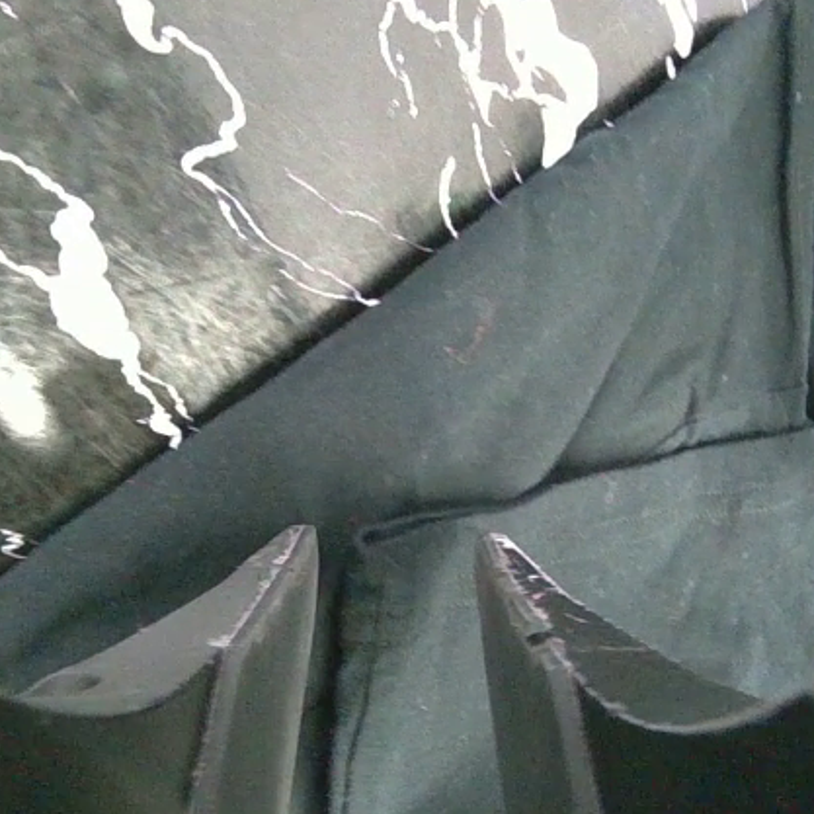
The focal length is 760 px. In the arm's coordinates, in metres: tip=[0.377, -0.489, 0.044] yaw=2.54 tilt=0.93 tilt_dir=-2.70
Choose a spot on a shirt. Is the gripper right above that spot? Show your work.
Shirt: pixel (617, 369)
Going straight down, the gripper lands at: (377, 546)
Gap right in the image: about 0.075 m
Gap up in the image: about 0.037 m
Image right, in the arm's axes = (cos(yaw), sin(yaw)) = (cos(2.54), sin(2.54)) = (-0.824, 0.566)
Image up, in the arm's axes = (-sin(yaw), cos(yaw)) = (-0.566, -0.824)
Move = gap right * image right + gap up * image up = 0.075 * (-0.824, 0.566) + 0.037 * (-0.566, -0.824) = (-0.083, 0.012) m
New position = tip + move = (0.377, -0.489) + (-0.083, 0.012) = (0.294, -0.477) m
Length of the move = sqrt((-0.083)^2 + 0.012^2) = 0.084 m
Lined up (within 0.02 m)? 0.084 >= 0.02, so no
